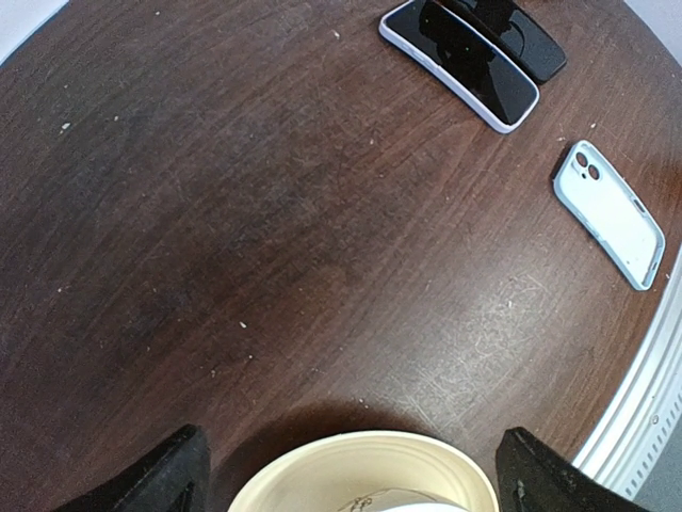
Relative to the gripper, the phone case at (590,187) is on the right.
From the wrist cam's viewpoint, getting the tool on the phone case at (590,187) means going up.
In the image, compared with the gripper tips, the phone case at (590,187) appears higher.
